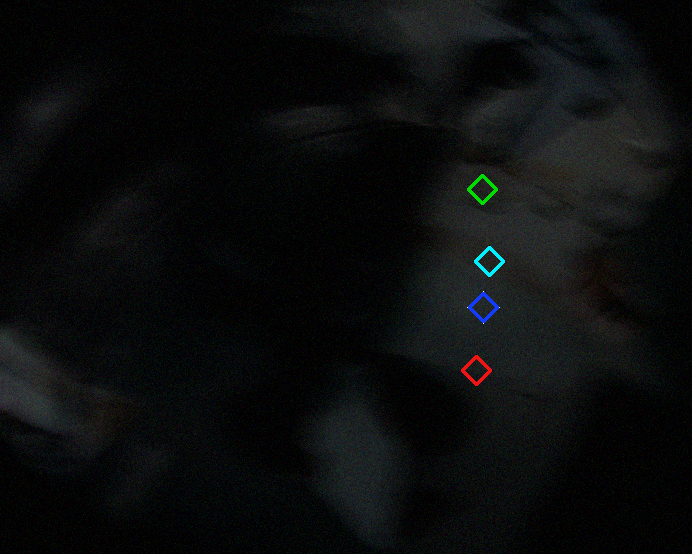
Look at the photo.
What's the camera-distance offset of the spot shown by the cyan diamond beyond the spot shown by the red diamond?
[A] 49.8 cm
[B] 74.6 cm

A

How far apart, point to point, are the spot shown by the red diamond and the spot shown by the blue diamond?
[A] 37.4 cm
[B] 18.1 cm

A

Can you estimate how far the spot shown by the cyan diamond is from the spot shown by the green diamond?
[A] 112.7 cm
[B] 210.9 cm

B

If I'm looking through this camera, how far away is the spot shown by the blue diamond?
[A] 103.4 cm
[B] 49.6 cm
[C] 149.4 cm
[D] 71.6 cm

D

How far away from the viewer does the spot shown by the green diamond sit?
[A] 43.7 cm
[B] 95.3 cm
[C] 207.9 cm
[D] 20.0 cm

C

